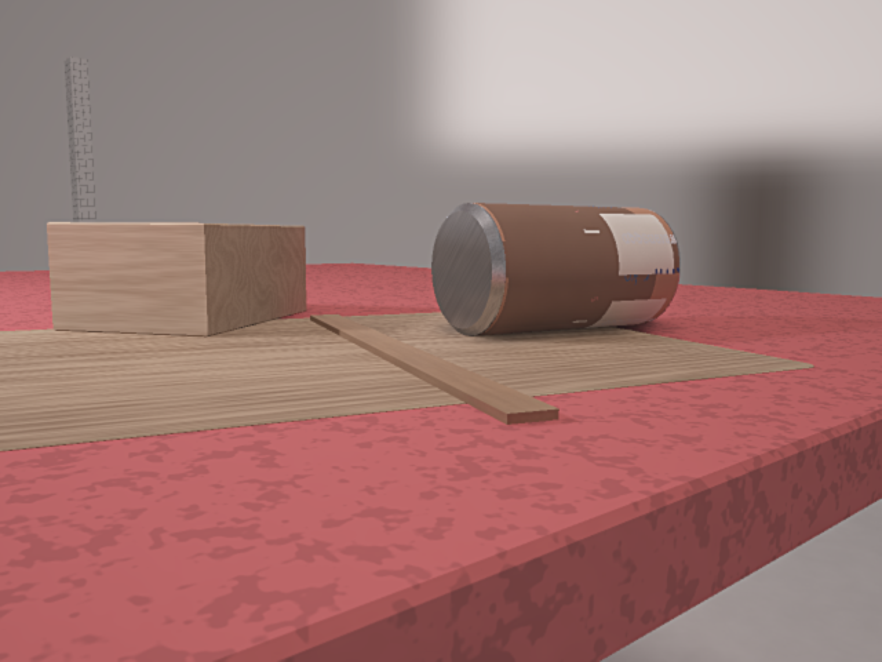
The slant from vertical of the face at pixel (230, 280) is 0°.
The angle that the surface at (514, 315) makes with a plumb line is 39°.
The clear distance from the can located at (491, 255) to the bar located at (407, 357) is 38 millimetres.
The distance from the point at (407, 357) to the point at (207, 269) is 129 millimetres.
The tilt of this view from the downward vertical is 82°.
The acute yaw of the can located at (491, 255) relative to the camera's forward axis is 60°.
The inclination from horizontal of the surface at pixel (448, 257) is 90°.
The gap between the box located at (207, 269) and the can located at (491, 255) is 98 millimetres.
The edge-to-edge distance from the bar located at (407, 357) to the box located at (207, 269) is 21 millimetres.
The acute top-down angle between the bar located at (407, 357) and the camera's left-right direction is 68°.
